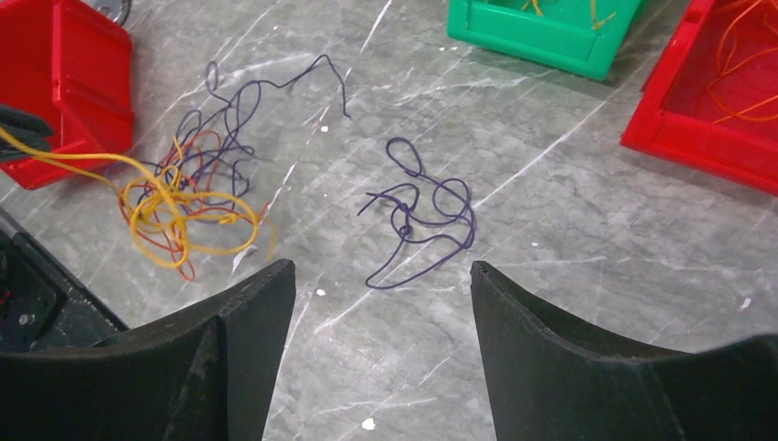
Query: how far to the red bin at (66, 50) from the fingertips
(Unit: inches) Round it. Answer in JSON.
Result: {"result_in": 16}
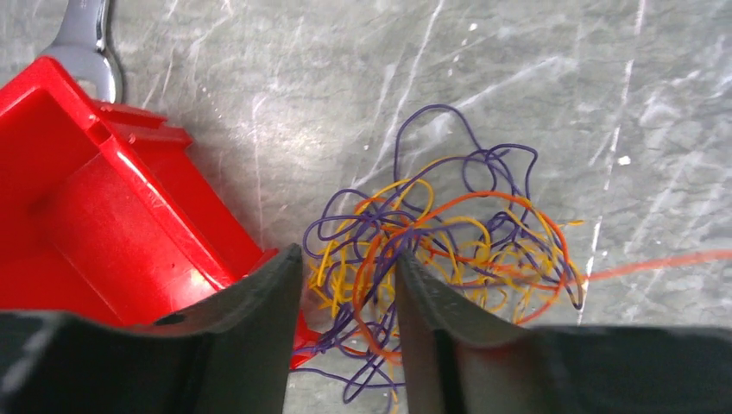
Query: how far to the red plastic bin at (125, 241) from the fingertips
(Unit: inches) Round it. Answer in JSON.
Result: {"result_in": 6}
